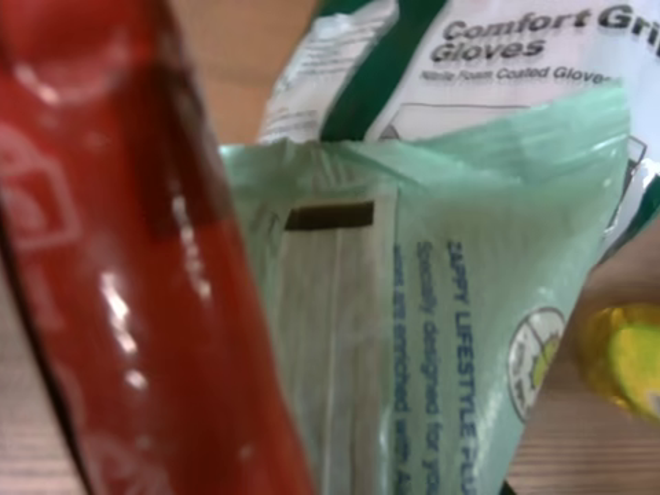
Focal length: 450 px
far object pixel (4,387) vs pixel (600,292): pixel (600,292)
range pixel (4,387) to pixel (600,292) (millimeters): 314
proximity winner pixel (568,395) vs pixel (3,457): pixel (3,457)
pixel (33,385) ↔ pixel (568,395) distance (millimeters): 282
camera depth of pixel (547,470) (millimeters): 258
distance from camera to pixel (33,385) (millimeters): 209
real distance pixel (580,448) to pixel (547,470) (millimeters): 25
